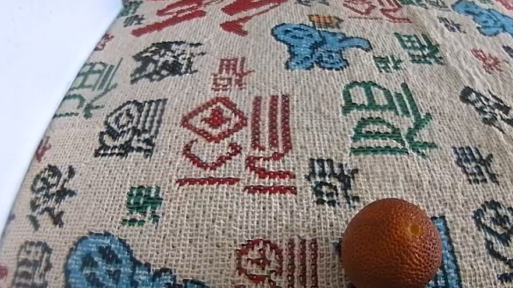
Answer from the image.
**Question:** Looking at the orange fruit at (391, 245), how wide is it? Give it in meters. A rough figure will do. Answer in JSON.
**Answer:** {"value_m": 0.03}

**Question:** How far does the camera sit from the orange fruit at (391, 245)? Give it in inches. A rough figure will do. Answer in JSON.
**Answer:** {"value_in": 4}

